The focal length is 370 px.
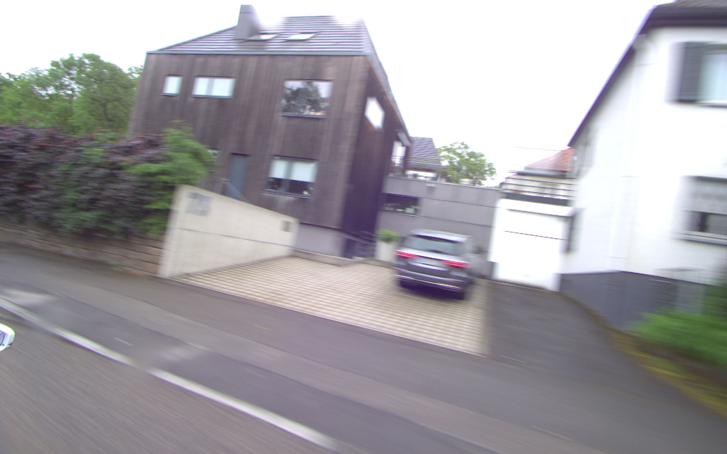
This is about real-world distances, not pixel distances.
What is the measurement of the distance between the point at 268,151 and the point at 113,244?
272 inches

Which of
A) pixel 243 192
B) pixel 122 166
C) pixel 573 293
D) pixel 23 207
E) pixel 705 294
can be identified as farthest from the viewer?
pixel 243 192

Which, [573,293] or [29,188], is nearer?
[29,188]

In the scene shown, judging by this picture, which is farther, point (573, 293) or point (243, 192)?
point (243, 192)

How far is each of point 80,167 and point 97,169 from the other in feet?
2.92

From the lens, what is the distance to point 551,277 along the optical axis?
14920mm

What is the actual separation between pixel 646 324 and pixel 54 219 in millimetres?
12936

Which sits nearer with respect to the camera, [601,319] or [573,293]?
[601,319]

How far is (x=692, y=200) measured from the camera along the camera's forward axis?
8080 mm

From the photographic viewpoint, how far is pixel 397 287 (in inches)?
365

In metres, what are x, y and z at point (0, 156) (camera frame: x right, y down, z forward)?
(-8.70, -1.86, 8.91)

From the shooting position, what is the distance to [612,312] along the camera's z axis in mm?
8377

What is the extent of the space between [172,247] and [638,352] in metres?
8.92

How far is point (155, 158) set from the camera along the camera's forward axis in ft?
25.1

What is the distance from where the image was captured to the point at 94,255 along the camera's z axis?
8064mm

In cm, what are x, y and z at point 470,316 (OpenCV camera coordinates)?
(215, 156, 760)

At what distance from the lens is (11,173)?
29.0ft

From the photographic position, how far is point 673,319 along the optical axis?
21.0 feet

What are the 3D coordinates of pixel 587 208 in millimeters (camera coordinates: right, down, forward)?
(7315, -900, 12298)

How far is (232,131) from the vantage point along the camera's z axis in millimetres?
14493

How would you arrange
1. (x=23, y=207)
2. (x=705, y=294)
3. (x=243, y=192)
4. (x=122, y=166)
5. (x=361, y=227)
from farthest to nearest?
(x=361, y=227)
(x=243, y=192)
(x=23, y=207)
(x=122, y=166)
(x=705, y=294)

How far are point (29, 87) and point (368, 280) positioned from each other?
70.4 metres

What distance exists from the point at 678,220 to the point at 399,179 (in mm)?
10667
